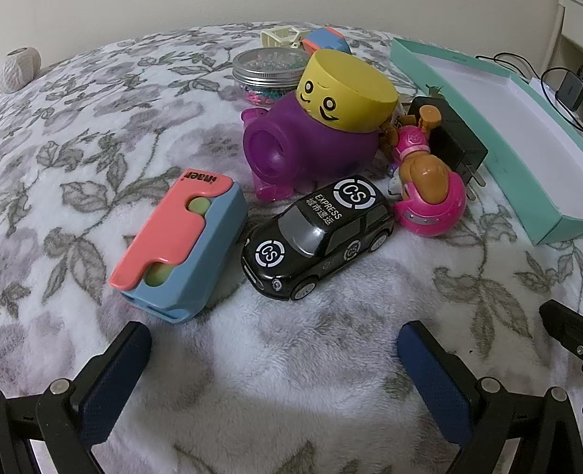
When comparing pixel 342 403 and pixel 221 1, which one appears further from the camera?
pixel 221 1

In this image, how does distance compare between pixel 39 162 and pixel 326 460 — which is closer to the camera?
pixel 326 460

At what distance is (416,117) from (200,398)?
17.9 centimetres

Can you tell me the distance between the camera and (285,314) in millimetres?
112

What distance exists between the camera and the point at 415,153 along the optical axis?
0.129m

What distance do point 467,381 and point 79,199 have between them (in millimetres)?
211

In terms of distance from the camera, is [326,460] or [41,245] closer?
[326,460]

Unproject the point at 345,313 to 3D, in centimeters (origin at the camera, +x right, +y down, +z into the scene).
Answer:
(2.2, 3.1, 11.3)

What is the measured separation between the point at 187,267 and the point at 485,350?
132 mm

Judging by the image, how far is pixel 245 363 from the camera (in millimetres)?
99

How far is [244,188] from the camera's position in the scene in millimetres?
152

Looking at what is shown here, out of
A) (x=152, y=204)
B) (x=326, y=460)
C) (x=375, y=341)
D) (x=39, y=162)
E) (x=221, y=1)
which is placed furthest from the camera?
(x=221, y=1)

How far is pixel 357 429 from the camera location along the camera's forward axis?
3.36 inches

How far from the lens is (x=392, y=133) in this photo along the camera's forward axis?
0.138 metres

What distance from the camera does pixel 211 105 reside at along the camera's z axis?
207 millimetres

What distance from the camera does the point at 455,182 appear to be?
0.383 feet

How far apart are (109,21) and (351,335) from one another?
2.192ft

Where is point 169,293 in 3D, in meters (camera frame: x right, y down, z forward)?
(-0.043, 0.020, 0.096)

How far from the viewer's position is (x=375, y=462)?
0.253 feet

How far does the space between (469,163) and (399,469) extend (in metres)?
0.152

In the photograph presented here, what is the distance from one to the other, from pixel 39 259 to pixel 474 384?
0.205m

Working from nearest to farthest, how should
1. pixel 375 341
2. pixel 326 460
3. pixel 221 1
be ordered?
1. pixel 326 460
2. pixel 375 341
3. pixel 221 1

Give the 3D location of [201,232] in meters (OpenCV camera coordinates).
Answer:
(-0.036, -0.002, 0.112)
